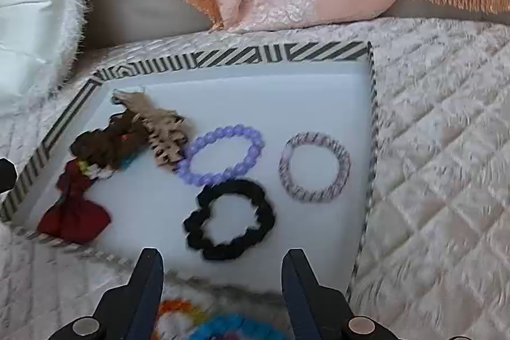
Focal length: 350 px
Q: Measure the width of the black scrunchie located at x=253, y=191 from the image. Give it in millimeters.
A: Best guess: 61 mm.
Q: what is distance of the black scrunchie located at x=253, y=191 to the camera
Give it in millimeters.
A: 249 mm from the camera.
Q: What depth does the camera see the quilted beige bedspread located at x=489, y=150 at in millimeters?
A: It's roughly 209 mm from the lens.
